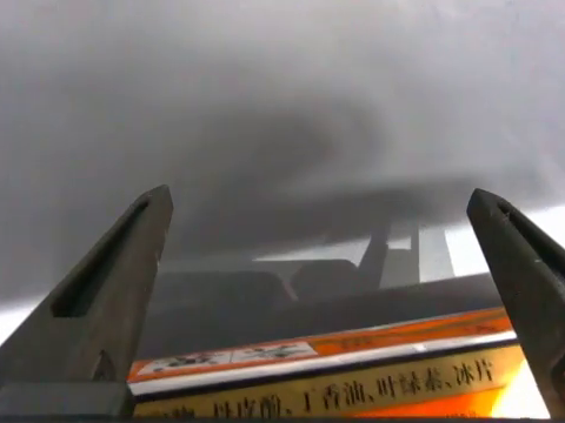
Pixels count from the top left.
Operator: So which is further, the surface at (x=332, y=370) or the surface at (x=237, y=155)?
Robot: the surface at (x=237, y=155)
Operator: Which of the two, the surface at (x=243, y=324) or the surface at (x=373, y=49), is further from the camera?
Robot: the surface at (x=373, y=49)
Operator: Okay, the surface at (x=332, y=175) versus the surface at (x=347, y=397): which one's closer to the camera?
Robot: the surface at (x=347, y=397)
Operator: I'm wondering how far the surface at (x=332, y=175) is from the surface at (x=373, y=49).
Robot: 6.7 cm
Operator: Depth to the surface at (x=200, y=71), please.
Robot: 17.0 cm
